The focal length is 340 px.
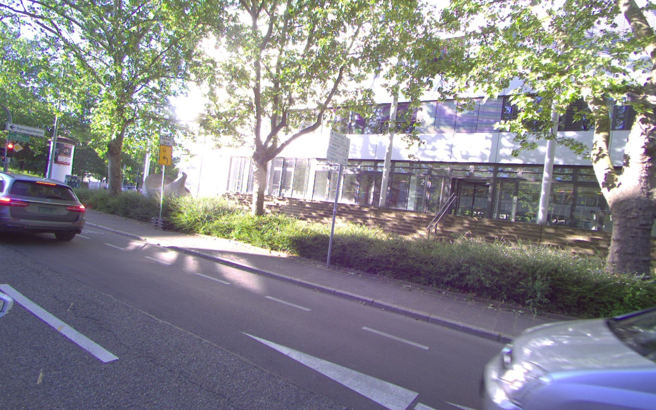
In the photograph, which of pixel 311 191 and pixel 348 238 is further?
pixel 311 191

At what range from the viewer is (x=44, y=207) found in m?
7.40

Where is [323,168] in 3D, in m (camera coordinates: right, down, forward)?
(-0.50, -3.44, 26.38)

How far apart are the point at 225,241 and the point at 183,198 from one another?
3.92 metres

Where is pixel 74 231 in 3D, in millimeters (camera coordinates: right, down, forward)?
(-5975, 385, 7910)

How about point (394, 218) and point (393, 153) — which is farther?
point (393, 153)

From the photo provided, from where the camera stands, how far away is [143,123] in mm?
20284

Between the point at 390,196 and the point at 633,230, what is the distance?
1612cm

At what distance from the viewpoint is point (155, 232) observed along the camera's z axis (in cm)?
1256

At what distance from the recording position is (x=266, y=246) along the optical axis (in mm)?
10677

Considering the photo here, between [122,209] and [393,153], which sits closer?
[122,209]

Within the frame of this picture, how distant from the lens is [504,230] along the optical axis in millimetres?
14488

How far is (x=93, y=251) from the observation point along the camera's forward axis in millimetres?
7800

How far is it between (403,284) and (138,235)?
8.75 meters

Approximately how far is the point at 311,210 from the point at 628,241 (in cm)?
1413

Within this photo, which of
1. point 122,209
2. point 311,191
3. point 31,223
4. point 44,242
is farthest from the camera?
point 311,191

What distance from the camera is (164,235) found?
1179 centimetres

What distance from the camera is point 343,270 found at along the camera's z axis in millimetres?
9177

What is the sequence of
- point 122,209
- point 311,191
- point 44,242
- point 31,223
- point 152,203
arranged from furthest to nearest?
point 311,191 > point 122,209 > point 152,203 > point 44,242 > point 31,223

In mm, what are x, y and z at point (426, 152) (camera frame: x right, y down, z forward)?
(6097, -3733, 21200)

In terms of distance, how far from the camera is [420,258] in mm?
8570

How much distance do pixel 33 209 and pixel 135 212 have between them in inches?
299

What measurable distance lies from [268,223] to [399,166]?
58.9 ft
